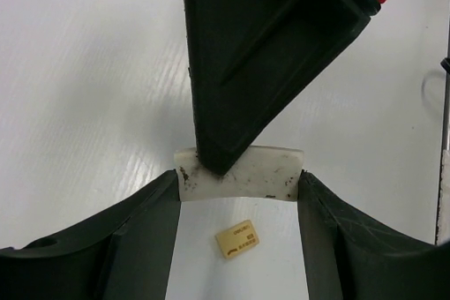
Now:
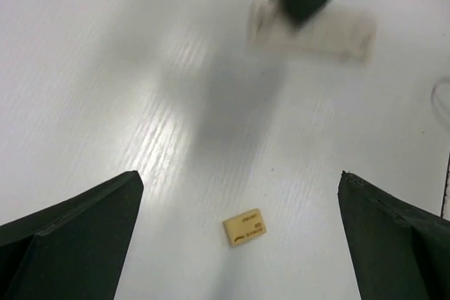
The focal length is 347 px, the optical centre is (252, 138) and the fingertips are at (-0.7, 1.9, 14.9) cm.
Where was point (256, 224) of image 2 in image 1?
[248, 236]
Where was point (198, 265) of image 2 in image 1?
[193, 280]
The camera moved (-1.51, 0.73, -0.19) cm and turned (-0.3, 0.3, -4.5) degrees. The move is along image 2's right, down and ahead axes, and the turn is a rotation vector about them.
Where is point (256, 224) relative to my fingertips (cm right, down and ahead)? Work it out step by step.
Match in image 1: (248, 236)
Lens distortion: small
Without the rotation = (248, 236) rotated by (0.3, -0.3, 4.5) degrees = (239, 233)
Shift in x = 239 − 256 = -17 px
Pixels from centre = 239 − 252 = -13 px
Depth = (focal length × move right − pixels from centre × move ahead) / shift = (347 × (-1.51) − (-13) × (-0.19)) / (-17) = (-523.97 − 2.47) / (-17) = -526.44 / (-17) = 31.0 cm
Right of the camera = (x − centre x) × depth / focal length = (256 − 252) × 31.0 / 347 = 0.4 cm
Down from the camera = (y − centre y) × depth / focal length = (224 − 138) × 31.0 / 347 = 7.7 cm
Offset = (right, down, depth) − fingertips = (0.4, 7.7, 31.0) − (-0.7, 1.9, 14.9) = (1.1, 5.8, 16.1) cm
If I closed now, would that point be between the fingertips? no
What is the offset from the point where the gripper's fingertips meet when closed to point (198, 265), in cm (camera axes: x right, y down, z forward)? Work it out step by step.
Match in image 1: (193, 280)
Lens distortion: small
Without the rotation = (193, 280) rotated by (0.3, -0.3, 4.5) degrees = (180, 273)
Shift in x = 180 − 198 = -18 px
Pixels from centre = 180 − 252 = -72 px
Depth = (focal length × move right − pixels from centre × move ahead) / shift = (347 × (-1.51) − (-72) × (-0.19)) / (-18) = (-523.97 − 13.68) / (-18) = -537.65 / (-18) = 29.9 cm
Right of the camera = (x − centre x) × depth / focal length = (198 − 252) × 29.9 / 347 = -4.7 cm
Down from the camera = (y − centre y) × depth / focal length = (265 − 138) × 29.9 / 347 = 10.9 cm
Offset = (right, down, depth) − fingertips = (-4.7, 10.9, 29.9) − (-0.7, 1.9, 14.9) = (-4.0, 9.0, 15.0) cm
If I closed now, would that point be between the fingertips? no
